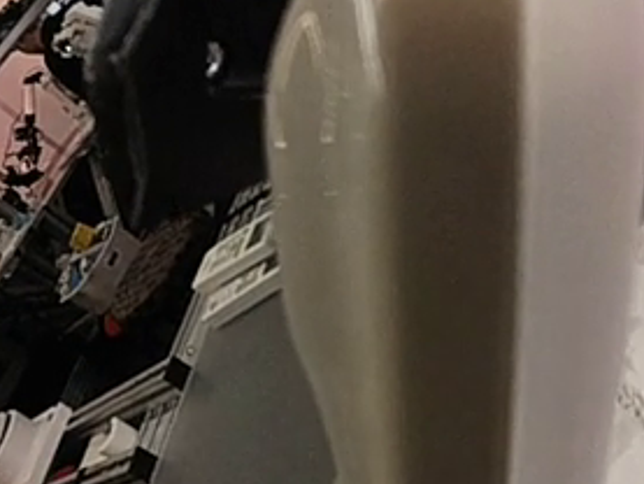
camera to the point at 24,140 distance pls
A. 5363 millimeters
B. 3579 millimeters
B
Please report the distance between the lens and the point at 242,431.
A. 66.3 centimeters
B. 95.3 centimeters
A
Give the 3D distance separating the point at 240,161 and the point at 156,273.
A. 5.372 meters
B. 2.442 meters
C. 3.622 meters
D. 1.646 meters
D
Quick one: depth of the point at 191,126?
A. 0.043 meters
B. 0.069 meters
B
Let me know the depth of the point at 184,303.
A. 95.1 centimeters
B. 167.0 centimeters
B
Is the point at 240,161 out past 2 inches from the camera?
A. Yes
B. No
A
